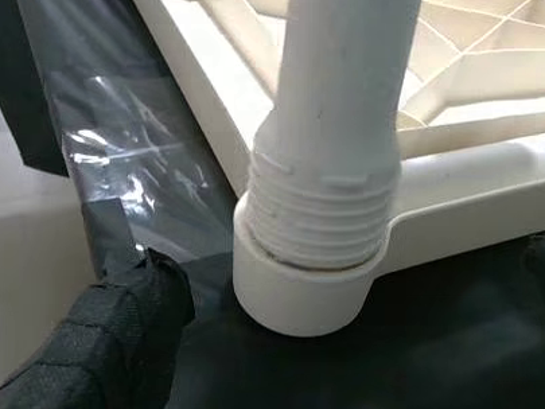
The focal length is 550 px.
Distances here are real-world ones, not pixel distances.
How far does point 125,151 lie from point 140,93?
0.054 m

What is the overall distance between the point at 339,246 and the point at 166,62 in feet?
0.723

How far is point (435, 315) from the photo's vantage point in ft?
0.631

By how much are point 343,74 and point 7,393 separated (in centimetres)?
8.4

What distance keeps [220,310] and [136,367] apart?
0.345ft

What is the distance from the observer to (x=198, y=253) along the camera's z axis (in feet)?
0.673

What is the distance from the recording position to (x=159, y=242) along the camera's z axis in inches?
8.27

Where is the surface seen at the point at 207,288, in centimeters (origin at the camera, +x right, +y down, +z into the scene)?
(-2.2, 2.9, 19.0)

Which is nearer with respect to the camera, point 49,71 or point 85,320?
point 85,320

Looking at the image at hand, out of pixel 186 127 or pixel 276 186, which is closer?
pixel 276 186

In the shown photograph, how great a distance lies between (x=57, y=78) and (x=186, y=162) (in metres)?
0.110

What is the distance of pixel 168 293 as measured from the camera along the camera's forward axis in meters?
0.092

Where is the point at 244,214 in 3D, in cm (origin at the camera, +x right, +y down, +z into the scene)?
(-0.8, 0.3, 16.7)

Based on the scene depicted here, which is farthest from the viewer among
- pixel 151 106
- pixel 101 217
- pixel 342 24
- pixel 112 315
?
pixel 151 106

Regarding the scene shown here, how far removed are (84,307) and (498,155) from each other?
0.156m

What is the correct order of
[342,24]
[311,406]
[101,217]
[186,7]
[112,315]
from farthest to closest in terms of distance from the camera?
[186,7] → [101,217] → [311,406] → [342,24] → [112,315]

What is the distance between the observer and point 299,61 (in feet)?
0.389

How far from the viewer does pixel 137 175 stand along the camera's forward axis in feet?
0.807

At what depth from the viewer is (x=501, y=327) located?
19.2 centimetres

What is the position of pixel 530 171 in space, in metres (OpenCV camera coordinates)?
(0.094, -0.012, 0.192)

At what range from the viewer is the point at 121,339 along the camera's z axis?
7.4 centimetres

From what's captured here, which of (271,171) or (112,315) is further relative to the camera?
(271,171)

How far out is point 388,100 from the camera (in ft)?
0.403
